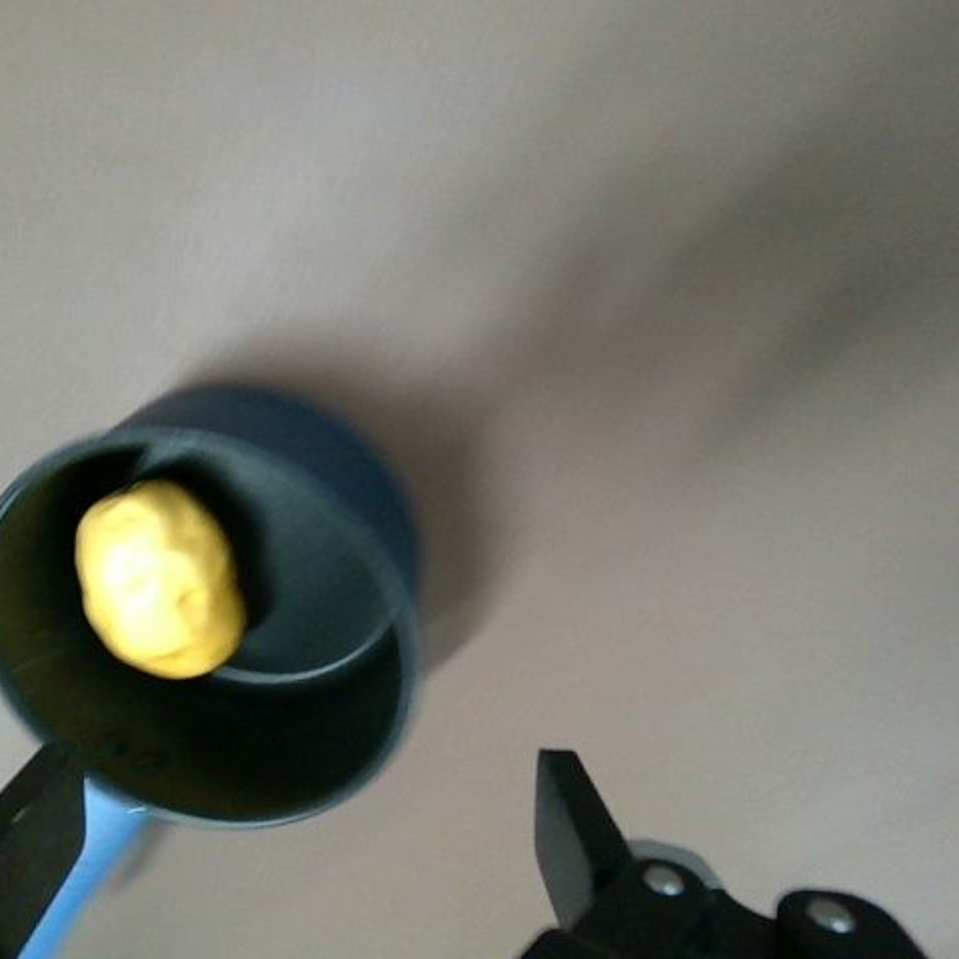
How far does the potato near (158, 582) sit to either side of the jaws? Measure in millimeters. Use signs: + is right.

-68

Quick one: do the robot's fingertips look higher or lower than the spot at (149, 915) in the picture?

higher

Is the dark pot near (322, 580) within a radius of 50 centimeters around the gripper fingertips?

yes

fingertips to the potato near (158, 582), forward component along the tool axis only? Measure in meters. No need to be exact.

0.13

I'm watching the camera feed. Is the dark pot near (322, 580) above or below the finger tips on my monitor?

above

